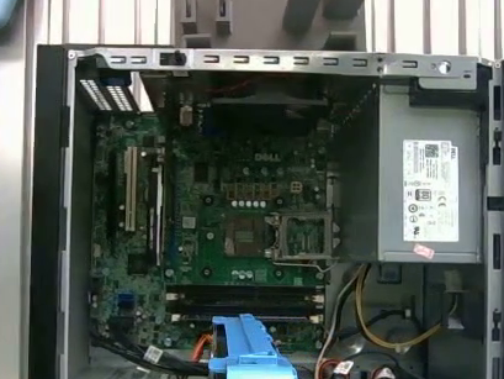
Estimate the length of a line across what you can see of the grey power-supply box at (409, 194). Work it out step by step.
Real span ≈ 12.4 cm
Edges: (407, 261), (414, 99)
Apparent span = sqrt((414 - 407)^2 + (261 - 99)^2) = 162 px
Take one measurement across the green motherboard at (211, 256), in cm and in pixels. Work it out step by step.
Real span ≈ 20.2 cm
Edges: (209, 327), (215, 133)
Apparent span = sqrt((215 - 209)^2 + (327 - 133)^2) = 194 px
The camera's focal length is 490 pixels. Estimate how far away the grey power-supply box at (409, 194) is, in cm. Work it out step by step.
Distance from the camera = focal length * real span / apparent span = 490 * 12.4 / 162 = 37.5 cm
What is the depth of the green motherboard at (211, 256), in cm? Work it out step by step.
Distance from the camera = focal length * real span / apparent span = 490 * 20.2 / 194 = 51.0 cm
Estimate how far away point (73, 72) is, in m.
0.36
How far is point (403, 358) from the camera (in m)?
0.51
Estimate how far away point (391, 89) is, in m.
0.37
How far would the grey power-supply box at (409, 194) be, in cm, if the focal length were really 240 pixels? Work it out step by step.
Distance from the camera = focal length * real span / apparent span = 240 * 12.4 / 162 = 18.4 cm
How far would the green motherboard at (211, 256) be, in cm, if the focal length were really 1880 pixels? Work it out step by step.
Distance from the camera = focal length * real span / apparent span = 1880 * 20.2 / 194 = 195.8 cm
